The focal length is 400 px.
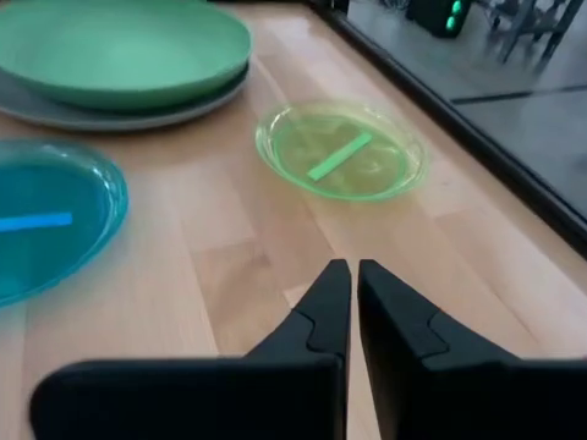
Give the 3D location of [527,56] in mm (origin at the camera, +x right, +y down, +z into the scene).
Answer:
(1878, -1309, 3069)

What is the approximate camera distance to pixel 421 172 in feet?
1.14

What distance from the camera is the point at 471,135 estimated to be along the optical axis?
15.19 inches

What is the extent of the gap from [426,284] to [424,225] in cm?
5.6

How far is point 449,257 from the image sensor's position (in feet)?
0.93

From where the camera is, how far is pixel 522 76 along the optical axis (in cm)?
277.2

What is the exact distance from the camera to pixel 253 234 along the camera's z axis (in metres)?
0.27

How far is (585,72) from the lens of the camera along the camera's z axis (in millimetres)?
3027

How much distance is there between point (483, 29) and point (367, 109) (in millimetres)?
3681

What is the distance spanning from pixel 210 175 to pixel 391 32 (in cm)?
317.8

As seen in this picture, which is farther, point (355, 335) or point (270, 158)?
point (270, 158)

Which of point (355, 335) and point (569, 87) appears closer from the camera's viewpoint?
point (355, 335)

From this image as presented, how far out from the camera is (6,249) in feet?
0.81

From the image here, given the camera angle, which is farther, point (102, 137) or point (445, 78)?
point (445, 78)

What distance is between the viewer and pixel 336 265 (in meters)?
0.10

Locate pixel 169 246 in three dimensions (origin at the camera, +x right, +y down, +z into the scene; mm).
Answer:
(-78, 17, 255)

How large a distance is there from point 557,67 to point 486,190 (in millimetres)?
3465

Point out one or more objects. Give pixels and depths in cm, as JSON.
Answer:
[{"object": "grey plate", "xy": [45, 110], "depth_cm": 33.2}]
